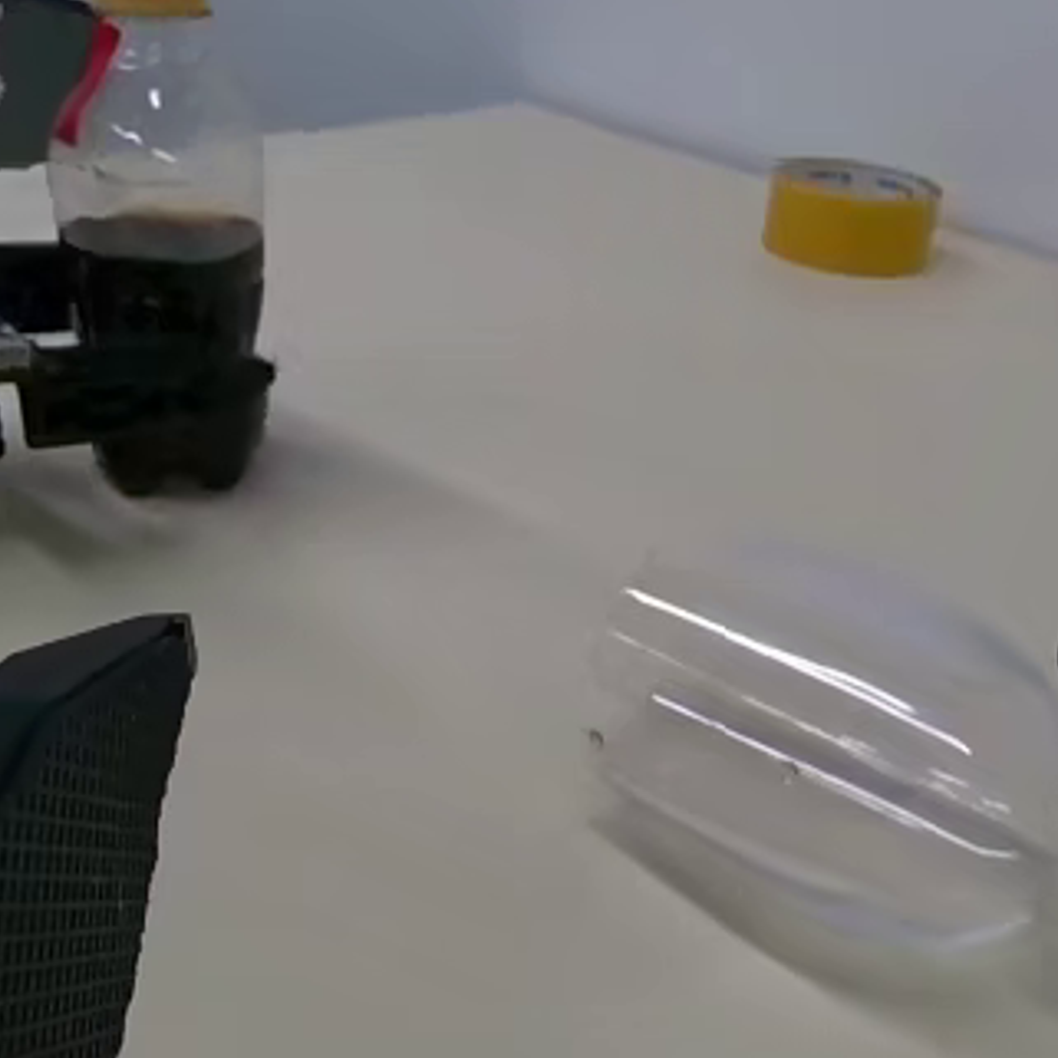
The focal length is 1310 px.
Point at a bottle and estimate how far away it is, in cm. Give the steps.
Location: (159, 153)
Edges: (58, 214), (262, 208)
Size in pixels = sqrt((262 - 58)**2 + (214 - 208)**2) = 204 px
True size ~ 5.7 cm
Depth = focal length * true size / size in pixels = 1310 * 5.7 / 204 = 36.6 cm
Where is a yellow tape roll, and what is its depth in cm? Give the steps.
Location: (861, 219)
Edges: (767, 203), (930, 232)
Size in pixels = sqrt((930 - 767)**2 + (232 - 203)**2) = 166 px
True size ~ 8.0 cm
Depth = focal length * true size / size in pixels = 1310 * 8.0 / 166 = 63.1 cm
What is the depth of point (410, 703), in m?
0.323
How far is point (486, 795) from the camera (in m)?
0.295
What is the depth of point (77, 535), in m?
0.381
